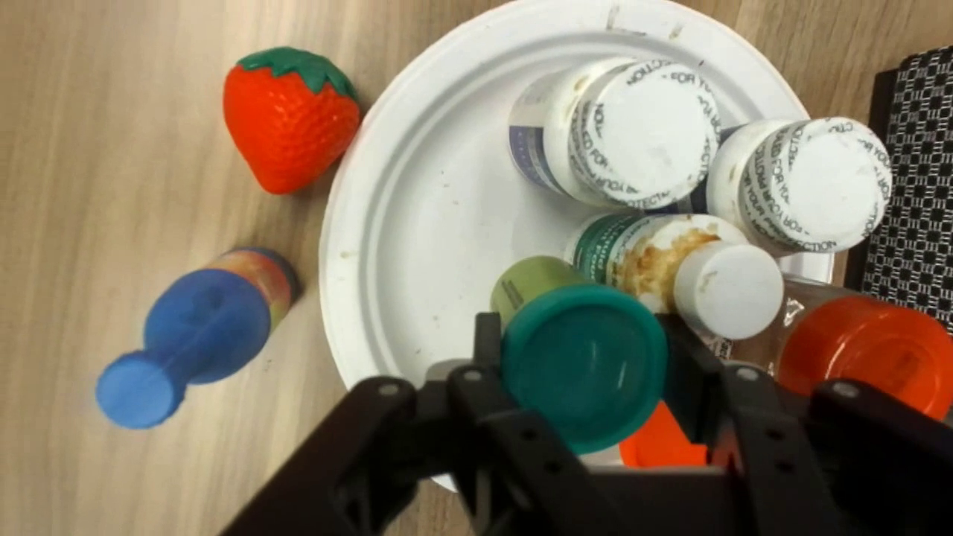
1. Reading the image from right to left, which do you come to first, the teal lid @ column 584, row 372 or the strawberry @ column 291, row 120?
the teal lid
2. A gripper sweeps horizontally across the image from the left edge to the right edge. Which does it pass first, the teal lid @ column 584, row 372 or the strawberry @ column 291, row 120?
the strawberry
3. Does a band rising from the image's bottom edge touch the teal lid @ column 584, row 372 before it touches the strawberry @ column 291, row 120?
yes
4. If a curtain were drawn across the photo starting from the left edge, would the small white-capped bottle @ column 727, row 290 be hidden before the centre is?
no
